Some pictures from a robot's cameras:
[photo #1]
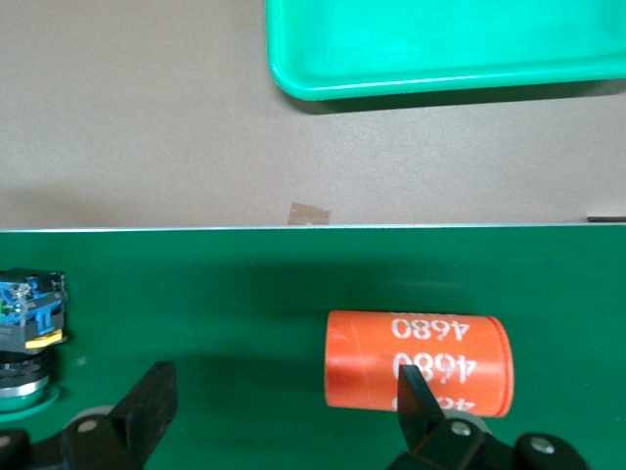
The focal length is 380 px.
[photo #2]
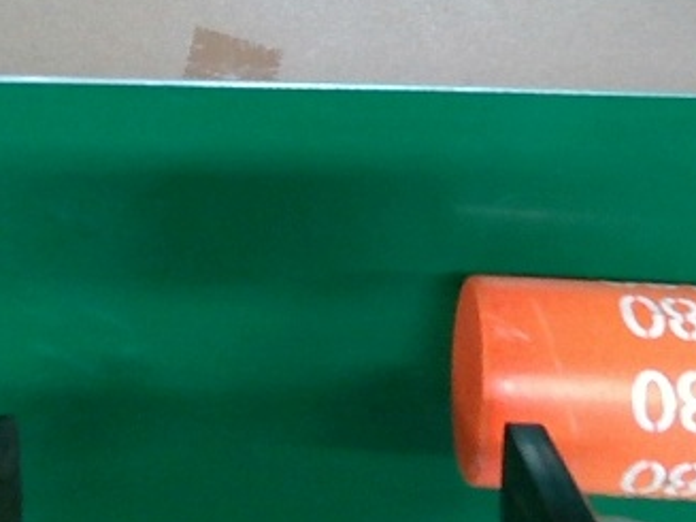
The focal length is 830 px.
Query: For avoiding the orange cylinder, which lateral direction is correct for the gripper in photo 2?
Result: Left
